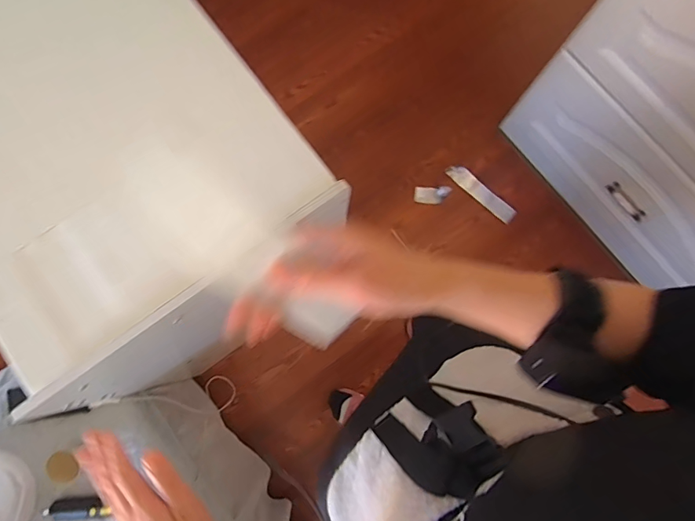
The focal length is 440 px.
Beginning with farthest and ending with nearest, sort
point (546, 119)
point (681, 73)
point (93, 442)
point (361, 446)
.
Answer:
point (546, 119) > point (681, 73) > point (361, 446) > point (93, 442)

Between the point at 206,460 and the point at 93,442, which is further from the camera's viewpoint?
the point at 206,460

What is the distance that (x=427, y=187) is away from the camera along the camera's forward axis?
4.564ft

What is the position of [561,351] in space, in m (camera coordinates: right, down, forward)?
(0.149, 0.064, 0.318)

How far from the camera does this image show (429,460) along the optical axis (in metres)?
0.38

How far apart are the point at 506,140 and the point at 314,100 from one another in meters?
0.62

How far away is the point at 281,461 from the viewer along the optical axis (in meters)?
1.23

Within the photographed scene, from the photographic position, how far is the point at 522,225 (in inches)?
55.18

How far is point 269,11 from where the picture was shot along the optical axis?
151.3 cm

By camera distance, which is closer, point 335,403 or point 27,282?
point 27,282

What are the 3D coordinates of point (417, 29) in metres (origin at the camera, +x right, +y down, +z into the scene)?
(0.233, -0.783, 1.510)

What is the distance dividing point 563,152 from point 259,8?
43.17 inches

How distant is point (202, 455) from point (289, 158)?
0.64m

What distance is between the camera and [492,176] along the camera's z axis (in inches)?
55.50

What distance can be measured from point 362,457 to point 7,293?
51.6 centimetres

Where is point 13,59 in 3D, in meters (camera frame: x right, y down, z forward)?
(-0.650, -0.392, 0.815)

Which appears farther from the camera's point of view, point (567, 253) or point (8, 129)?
point (567, 253)

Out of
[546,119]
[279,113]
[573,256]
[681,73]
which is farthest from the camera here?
[573,256]

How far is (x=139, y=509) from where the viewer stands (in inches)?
13.84

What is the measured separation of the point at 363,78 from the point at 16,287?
1171 millimetres

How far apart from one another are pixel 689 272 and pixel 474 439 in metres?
1.11

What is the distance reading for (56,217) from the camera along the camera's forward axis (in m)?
0.59

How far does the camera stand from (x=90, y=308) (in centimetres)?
57.9
